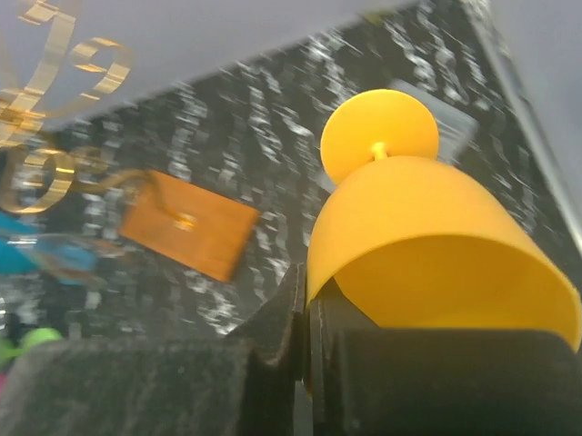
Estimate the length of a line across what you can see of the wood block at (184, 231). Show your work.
True size ~ 12.0 cm
Opposite edges: (172, 259), (203, 189)
Apparent size = sqrt((203 - 172)**2 + (259 - 189)**2) = 77 px
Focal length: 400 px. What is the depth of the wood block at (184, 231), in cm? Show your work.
Distance = focal length * true size / apparent size = 400 * 12.0 / 77 = 62.3 cm
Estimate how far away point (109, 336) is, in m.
0.62
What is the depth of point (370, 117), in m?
0.24
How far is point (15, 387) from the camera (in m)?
0.03
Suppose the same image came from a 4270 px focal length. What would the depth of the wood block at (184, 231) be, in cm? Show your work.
Distance = focal length * true size / apparent size = 4270 * 12.0 / 77 = 665.5 cm
